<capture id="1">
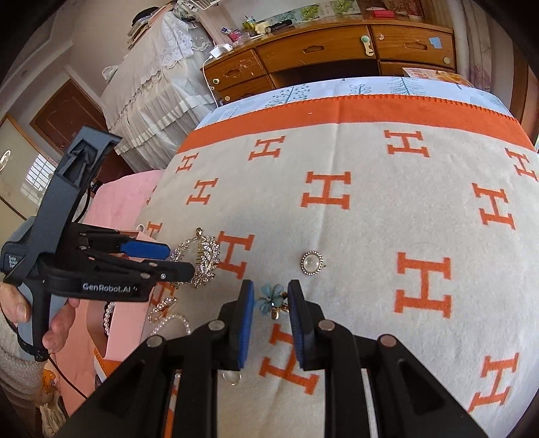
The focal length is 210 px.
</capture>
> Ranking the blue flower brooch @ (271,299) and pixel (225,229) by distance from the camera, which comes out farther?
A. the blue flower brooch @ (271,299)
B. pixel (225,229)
B.
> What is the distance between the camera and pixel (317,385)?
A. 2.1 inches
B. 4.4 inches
B.
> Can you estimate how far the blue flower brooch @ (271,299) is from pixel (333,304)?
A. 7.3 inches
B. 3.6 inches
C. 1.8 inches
C.
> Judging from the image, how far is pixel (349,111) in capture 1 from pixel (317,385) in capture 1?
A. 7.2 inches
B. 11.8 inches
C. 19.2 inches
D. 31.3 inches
B.
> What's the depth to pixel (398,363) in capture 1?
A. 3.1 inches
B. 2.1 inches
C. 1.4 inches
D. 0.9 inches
B.
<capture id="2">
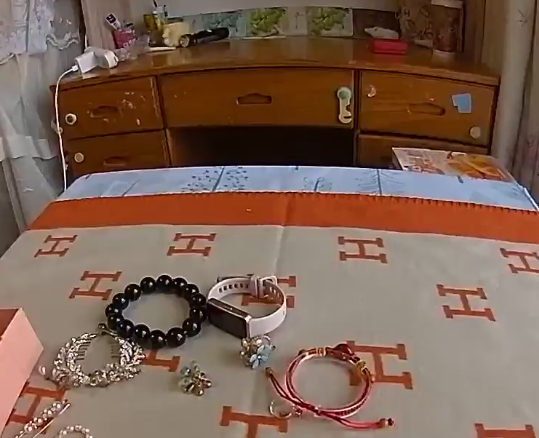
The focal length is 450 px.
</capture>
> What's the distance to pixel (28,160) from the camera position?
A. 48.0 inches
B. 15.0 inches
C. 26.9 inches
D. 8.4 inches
A.
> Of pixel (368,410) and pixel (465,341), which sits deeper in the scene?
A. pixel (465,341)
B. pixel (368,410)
A.
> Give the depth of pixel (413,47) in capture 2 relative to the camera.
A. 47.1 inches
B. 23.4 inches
A.
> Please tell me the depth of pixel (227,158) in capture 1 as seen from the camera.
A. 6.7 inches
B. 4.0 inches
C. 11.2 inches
C.
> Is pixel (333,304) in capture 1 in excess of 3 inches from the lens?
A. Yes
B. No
A.
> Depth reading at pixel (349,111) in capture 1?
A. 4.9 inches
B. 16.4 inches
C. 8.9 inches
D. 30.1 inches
C.
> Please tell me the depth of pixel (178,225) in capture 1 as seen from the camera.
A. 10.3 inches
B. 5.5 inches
A.
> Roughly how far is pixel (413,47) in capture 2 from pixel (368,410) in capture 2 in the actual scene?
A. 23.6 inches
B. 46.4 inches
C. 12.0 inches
B.
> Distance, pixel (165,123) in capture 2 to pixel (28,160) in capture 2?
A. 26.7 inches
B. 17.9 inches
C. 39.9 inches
B.
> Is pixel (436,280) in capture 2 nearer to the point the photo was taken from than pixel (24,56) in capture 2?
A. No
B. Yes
B.
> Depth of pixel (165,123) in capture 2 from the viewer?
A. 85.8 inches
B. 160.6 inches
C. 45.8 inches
C.
